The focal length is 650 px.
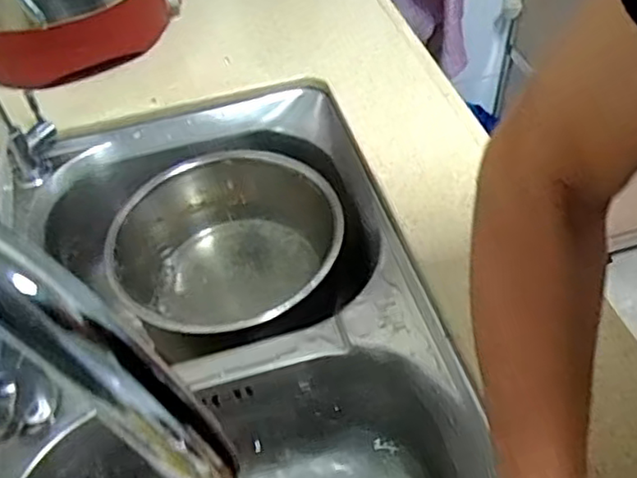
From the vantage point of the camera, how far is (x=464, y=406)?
50.0 cm

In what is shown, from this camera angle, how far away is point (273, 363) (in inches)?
21.28

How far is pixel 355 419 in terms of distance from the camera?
1.807 ft

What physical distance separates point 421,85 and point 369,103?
61 mm

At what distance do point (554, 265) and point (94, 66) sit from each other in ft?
1.970

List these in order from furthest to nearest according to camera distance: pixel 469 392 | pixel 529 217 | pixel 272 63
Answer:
pixel 272 63 > pixel 469 392 > pixel 529 217

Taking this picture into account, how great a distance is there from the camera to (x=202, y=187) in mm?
731

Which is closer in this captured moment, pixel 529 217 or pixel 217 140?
pixel 529 217

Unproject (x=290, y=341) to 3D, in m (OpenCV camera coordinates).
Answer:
(-0.024, 0.087, 0.551)

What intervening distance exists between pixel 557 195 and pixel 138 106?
0.516 meters

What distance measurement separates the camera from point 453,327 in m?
0.523

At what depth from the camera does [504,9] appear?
139.3cm

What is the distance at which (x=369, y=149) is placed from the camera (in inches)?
26.02

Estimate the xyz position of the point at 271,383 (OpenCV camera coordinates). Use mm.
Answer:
(-40, 122, 550)

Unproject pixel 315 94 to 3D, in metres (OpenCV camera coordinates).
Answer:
(-0.003, -0.166, 0.744)

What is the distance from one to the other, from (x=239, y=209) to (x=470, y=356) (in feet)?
1.132

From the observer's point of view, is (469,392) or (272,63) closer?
(469,392)

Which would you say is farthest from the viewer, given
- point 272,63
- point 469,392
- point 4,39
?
point 272,63

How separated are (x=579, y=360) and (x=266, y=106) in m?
0.495

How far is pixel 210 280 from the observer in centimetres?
70.0

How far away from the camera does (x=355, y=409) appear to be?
1.803ft
